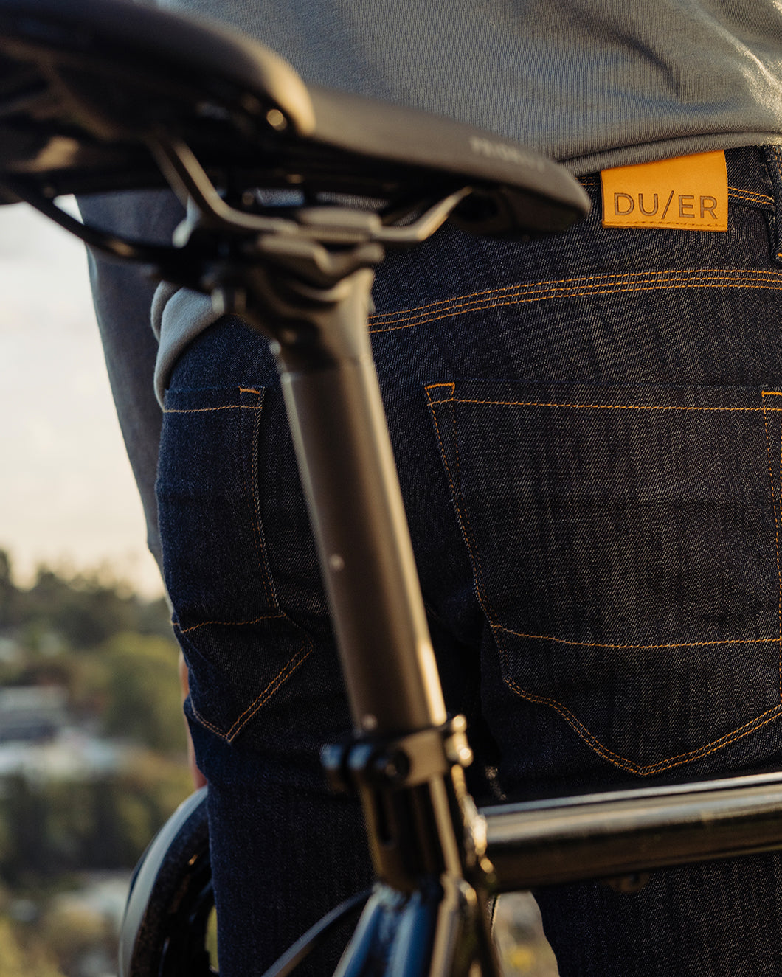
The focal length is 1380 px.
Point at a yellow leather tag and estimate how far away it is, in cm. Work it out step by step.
Position in the image: (668, 194)
Endpoints: (603, 199), (727, 189)
Span in the image = √((727 - 603)² + (199 - 189)²) = 124 px
Physical span ≈ 5.7 cm
Depth = focal length · physical span / span in the image = 1380 · 5.7 / 124 = 63.4 cm
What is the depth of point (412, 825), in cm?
49.9
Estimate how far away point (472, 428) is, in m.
0.619
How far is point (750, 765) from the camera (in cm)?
62.7
